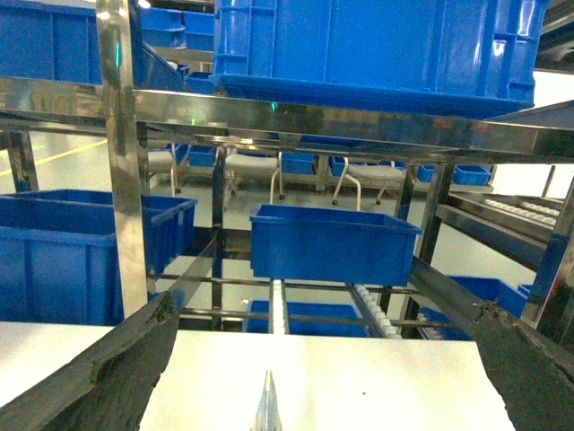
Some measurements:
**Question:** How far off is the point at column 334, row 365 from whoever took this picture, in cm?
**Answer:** I'd say 52.3 centimeters.

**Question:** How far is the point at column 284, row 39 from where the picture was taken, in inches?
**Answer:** Somewhere near 16.5 inches.

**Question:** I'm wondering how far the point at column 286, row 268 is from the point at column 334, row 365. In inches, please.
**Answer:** About 19.2 inches.

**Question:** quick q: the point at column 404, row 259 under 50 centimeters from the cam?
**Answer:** no

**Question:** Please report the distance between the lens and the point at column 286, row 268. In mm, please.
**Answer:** Roughly 998 millimeters.

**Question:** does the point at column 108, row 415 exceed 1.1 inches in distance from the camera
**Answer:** yes

